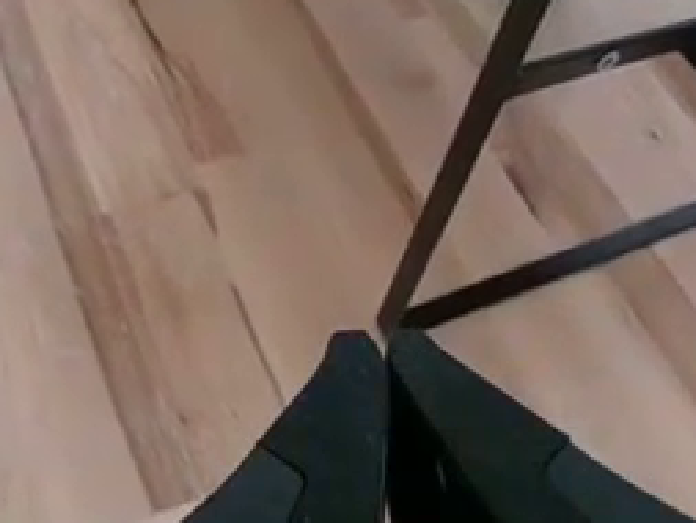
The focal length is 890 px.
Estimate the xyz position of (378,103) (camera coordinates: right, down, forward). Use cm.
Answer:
(1.4, -7.4, 41.9)

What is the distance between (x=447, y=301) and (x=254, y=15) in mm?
176

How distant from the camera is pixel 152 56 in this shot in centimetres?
40.6

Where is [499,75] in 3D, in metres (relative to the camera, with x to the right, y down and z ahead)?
(0.039, -0.048, 0.234)

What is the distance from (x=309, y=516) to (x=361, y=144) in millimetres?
346

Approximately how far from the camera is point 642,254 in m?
0.40

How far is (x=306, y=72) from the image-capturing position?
0.42 metres

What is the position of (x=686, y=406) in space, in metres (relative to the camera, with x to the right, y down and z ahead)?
(0.133, 0.056, 0.363)

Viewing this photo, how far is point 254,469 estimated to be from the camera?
2.78 inches

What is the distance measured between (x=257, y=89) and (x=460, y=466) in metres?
0.35

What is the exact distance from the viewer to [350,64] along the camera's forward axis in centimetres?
42.9

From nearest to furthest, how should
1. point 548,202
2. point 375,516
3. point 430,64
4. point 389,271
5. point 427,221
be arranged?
1. point 375,516
2. point 427,221
3. point 389,271
4. point 548,202
5. point 430,64

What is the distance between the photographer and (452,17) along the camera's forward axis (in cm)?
24.7

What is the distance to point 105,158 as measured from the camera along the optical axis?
0.37 metres

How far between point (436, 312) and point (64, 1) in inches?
9.01

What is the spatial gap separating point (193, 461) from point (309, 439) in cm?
24.5

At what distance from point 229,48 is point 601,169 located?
0.18m

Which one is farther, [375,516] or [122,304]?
[122,304]

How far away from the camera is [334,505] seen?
0.214 feet

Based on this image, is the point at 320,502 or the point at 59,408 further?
the point at 59,408

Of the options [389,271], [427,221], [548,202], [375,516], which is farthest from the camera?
[548,202]

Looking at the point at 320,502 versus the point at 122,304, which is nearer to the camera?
the point at 320,502

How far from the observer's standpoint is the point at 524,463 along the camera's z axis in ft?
0.24
